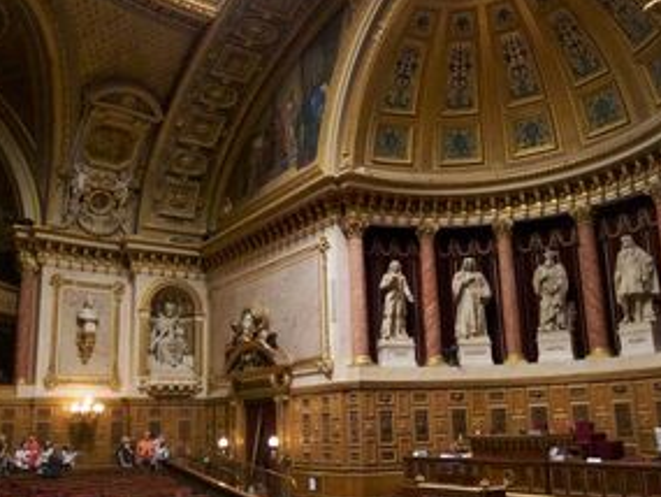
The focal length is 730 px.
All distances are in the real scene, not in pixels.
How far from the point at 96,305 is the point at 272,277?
5.72 m

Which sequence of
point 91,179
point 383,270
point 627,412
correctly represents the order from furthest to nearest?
point 91,179, point 383,270, point 627,412

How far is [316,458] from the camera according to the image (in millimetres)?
17546

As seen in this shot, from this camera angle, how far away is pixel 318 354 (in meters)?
18.2

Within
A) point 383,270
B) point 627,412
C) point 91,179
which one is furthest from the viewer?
point 91,179

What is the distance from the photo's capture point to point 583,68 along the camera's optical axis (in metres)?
18.0

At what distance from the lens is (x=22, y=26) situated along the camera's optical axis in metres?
19.5

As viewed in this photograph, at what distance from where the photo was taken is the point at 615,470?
33.9 ft

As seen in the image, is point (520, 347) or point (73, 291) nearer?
point (520, 347)

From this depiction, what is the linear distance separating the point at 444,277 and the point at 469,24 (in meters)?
6.45

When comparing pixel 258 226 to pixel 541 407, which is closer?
pixel 541 407

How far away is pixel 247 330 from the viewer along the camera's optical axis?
20.9m

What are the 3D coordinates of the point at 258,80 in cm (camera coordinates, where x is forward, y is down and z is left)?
(2264, -517, 223)

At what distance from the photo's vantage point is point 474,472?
12.6 m

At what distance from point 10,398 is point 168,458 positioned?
15.7ft

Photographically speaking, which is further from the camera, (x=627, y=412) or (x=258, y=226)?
(x=258, y=226)

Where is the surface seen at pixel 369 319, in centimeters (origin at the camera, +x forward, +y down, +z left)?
(1850, 179, -98)

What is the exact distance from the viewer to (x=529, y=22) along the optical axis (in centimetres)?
1811

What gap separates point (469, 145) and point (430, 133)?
1.07 m

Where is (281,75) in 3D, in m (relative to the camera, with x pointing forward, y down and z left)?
(22.16, -5.19, 1.48)

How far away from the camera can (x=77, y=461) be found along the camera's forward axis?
2041 centimetres

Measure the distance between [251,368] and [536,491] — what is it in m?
10.6

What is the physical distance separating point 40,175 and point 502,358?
47.7ft
